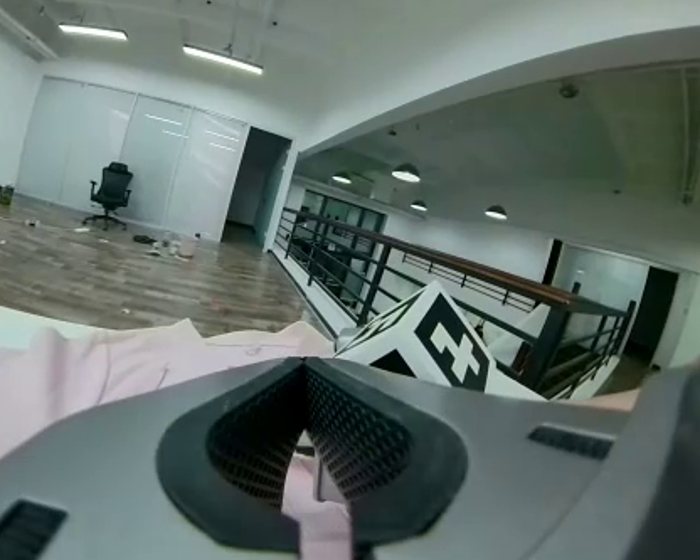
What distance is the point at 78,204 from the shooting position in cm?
275.3

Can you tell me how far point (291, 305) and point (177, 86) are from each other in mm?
4407

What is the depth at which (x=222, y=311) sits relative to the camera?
1996 millimetres

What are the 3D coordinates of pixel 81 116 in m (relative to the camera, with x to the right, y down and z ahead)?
(-4.572, -2.702, 2.293)

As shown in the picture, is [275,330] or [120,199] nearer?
[275,330]

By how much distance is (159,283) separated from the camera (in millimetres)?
1970

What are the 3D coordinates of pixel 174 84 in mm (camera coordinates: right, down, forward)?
(-3036, -3439, 2988)

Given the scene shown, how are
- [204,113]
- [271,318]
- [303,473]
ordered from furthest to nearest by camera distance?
[204,113]
[271,318]
[303,473]

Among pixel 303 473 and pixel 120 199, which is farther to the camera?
pixel 120 199

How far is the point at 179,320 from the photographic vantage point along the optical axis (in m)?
1.61

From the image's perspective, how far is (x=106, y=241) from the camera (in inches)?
88.67

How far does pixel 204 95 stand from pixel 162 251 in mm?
3081

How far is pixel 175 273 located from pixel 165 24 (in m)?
4.21

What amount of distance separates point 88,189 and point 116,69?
2.30 meters

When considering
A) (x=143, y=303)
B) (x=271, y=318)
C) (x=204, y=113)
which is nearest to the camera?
(x=143, y=303)

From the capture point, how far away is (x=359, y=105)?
2719 mm

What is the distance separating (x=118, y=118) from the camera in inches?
106.28

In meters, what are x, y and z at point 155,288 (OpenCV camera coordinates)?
(-1.705, 0.132, 1.868)

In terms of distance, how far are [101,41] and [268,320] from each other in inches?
226.95

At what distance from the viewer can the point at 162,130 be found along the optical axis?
3204mm

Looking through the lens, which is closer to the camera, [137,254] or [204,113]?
[137,254]

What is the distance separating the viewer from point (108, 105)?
250.5cm

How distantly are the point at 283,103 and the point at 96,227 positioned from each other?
399.1cm
